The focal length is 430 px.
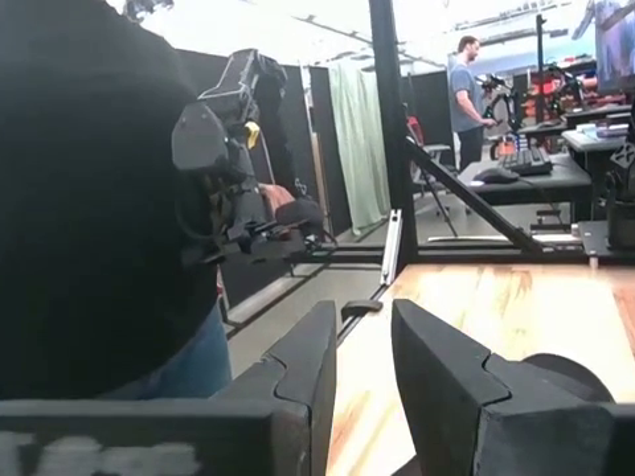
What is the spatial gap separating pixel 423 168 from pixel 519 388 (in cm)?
74.6

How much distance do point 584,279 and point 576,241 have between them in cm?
13.6

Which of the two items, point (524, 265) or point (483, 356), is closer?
point (483, 356)

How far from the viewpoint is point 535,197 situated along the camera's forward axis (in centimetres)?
109.6

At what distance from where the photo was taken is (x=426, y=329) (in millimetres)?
85

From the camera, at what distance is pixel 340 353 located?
0.54m

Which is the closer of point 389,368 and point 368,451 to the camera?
point 368,451

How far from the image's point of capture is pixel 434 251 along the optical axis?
0.83m

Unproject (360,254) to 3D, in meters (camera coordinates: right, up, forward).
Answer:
(0.091, -0.035, 0.895)

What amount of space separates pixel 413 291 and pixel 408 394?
0.62m

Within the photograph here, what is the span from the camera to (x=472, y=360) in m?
0.07

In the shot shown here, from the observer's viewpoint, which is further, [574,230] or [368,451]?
[574,230]

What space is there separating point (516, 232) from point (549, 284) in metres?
0.13

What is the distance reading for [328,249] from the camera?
3.162ft

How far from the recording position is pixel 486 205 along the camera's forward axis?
2.469 feet

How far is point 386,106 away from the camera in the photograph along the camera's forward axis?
2.499 ft

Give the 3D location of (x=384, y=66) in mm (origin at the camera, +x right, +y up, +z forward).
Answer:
(118, 302, 751)
